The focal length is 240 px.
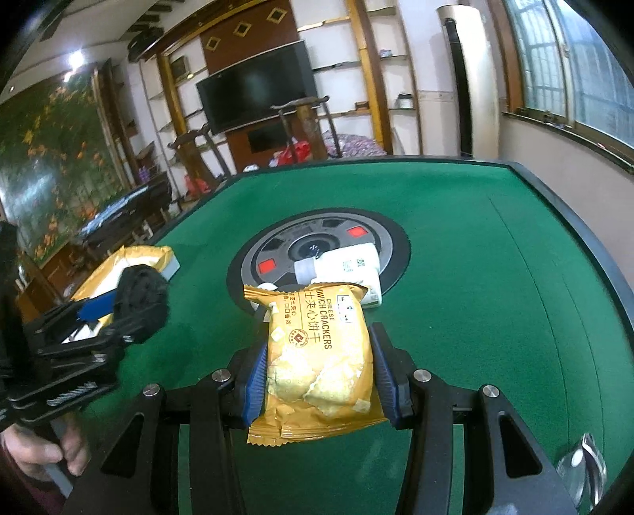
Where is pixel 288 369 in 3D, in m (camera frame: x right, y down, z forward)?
(-0.012, 0.041, 0.093)

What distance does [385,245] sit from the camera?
272 mm

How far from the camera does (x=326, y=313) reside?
0.11 metres

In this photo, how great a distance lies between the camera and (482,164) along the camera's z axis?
456 millimetres

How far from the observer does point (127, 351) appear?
21.2 centimetres

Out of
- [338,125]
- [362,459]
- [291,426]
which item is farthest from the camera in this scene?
[338,125]

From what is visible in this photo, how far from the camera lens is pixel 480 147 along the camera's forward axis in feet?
4.17

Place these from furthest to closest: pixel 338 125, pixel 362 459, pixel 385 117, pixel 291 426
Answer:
1. pixel 338 125
2. pixel 385 117
3. pixel 362 459
4. pixel 291 426

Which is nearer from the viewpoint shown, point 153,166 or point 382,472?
point 382,472

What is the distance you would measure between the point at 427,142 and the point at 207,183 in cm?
171.1

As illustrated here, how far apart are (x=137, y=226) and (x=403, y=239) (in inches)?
71.06

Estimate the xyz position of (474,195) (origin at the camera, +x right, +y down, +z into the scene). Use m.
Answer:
(0.262, -0.123, 0.337)

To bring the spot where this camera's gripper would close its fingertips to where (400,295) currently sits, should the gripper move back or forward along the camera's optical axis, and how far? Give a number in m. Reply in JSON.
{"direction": "forward", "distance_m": 0.082}

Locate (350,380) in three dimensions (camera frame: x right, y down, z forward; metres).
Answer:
(0.013, 0.045, 0.092)

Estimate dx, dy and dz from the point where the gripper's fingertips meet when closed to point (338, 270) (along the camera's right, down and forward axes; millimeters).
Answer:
(16, -35, 84)

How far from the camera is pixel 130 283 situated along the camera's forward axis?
0.15m

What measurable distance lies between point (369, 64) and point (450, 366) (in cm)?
209.4

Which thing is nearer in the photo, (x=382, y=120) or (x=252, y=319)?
(x=252, y=319)

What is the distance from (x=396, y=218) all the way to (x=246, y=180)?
19.81 inches

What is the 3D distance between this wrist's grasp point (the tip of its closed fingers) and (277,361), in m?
0.04

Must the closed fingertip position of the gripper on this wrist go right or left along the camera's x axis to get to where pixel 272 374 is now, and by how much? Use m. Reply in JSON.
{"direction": "left", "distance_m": 0.020}

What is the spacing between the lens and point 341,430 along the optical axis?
0.09 m

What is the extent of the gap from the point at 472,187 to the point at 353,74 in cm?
184.8

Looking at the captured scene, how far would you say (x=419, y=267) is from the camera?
0.765 feet

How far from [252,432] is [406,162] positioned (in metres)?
0.59

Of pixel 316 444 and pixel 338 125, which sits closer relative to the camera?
pixel 316 444

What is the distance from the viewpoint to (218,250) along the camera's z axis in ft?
1.15
